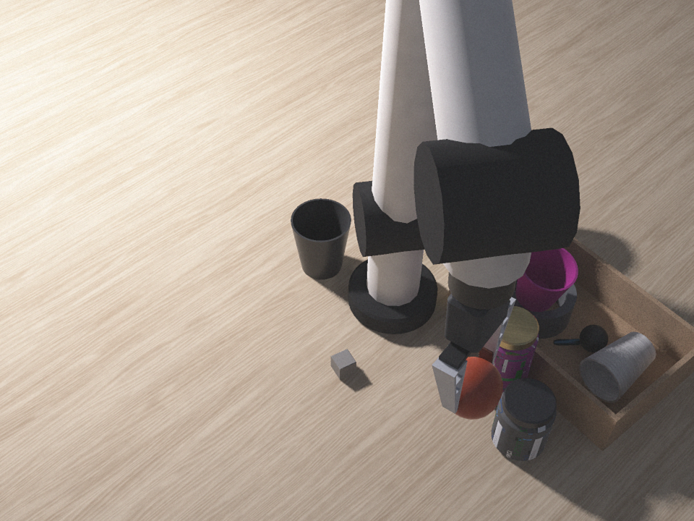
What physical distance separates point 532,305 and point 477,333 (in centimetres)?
44.8

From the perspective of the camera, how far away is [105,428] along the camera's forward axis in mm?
1161

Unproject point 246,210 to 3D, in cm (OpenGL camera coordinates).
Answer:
(-16.5, 8.3, -143.2)

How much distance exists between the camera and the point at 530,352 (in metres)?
1.100

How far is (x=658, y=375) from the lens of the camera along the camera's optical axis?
1.222m

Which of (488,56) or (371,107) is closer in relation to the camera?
(488,56)

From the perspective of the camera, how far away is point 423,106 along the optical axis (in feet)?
3.152

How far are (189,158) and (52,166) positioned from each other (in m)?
0.235

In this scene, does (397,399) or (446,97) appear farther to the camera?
(397,399)

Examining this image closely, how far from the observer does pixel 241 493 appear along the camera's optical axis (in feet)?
3.611

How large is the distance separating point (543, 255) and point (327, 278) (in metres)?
0.330

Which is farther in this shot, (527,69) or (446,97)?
(527,69)

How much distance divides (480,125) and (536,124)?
3.092 feet

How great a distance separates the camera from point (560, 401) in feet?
3.835

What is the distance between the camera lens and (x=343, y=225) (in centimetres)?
131.3

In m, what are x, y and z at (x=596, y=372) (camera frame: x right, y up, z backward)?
(0.347, -0.156, -1.210)

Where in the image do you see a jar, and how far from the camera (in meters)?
(524, 419), 1.067 meters

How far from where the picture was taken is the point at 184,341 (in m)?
1.255
